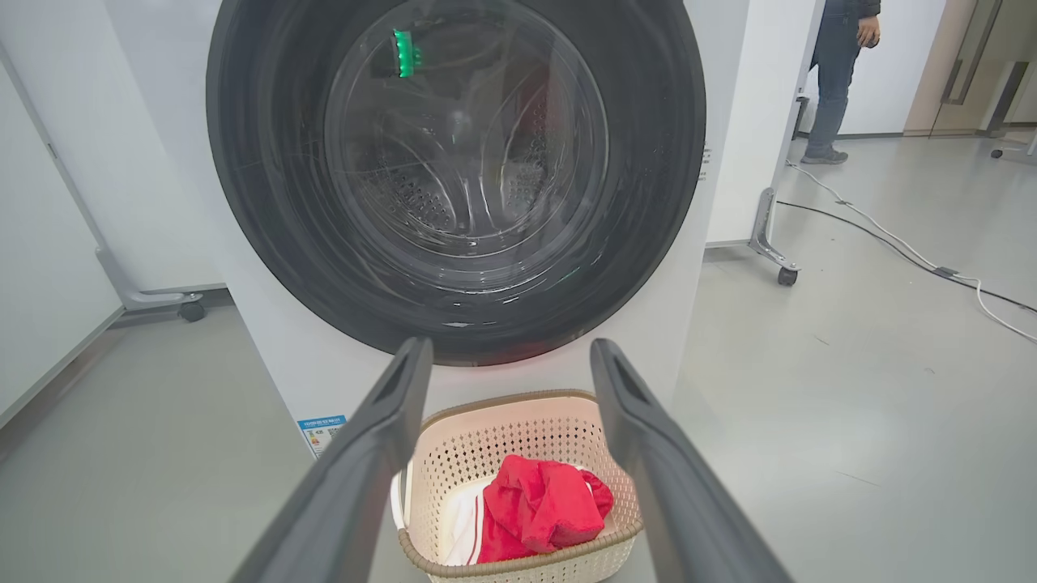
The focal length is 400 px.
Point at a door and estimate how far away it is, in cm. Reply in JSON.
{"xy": [454, 178], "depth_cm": 45.9}
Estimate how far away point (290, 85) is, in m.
0.340
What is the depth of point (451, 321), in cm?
46.1
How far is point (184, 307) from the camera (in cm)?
111.1
